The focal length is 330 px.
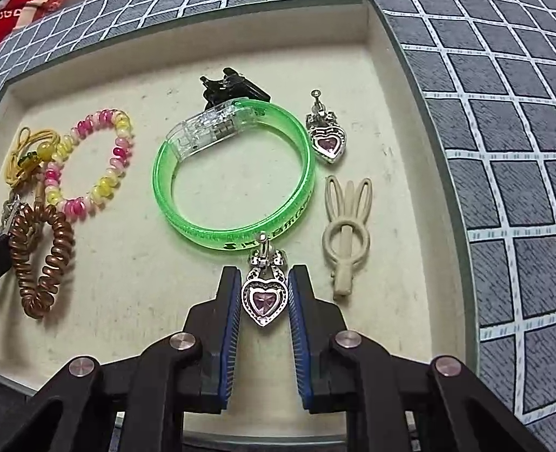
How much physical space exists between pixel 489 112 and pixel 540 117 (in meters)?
0.040

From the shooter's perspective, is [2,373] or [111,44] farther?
[111,44]

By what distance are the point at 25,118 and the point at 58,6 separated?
1.044 m

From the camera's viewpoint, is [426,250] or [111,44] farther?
[111,44]

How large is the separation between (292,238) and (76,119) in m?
0.173

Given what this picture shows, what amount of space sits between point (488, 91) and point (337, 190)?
12.2cm

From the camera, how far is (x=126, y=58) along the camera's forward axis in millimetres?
189

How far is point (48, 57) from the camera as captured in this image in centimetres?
24.9

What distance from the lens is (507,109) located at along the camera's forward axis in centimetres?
15.4

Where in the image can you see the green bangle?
(239, 171)

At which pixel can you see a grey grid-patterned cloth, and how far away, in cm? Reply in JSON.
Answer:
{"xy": [541, 149], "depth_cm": 14.1}

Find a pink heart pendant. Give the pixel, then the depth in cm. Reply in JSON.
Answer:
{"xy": [266, 300], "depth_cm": 12.9}

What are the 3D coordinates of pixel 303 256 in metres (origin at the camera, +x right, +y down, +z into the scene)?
(0.011, 0.013, 0.138)

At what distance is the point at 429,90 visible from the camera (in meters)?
0.166

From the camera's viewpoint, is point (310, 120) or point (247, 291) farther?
point (310, 120)

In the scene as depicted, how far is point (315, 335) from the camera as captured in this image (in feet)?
0.284

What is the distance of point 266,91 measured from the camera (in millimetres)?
176

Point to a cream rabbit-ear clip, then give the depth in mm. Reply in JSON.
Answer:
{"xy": [347, 236], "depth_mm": 136}

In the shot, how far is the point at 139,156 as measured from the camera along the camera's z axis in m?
0.169

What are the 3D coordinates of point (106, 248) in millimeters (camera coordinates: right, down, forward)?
(-85, 13, 150)

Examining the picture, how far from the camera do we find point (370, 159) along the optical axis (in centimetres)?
15.2
